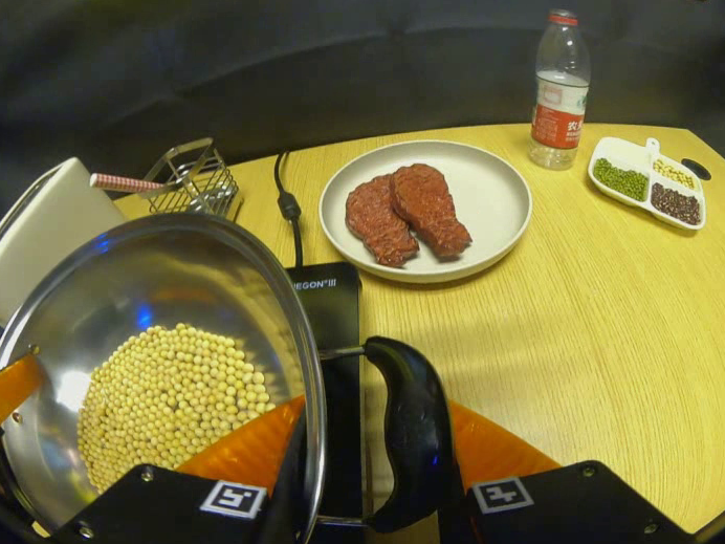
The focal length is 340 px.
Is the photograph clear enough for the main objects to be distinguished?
Yes, the main objects are reasonably clear and easy to distinguish.
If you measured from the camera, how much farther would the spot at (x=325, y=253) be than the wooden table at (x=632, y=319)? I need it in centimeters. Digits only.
11.5
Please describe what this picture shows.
The picture shows a gripper with orange fingers at a light wooden table, with a metal pot of round, pale yellow beans in front of it and a plate of what looks like two pieces of meat, a plastic bottle, a divided dish of small beans or grains and a small wire basket further back.
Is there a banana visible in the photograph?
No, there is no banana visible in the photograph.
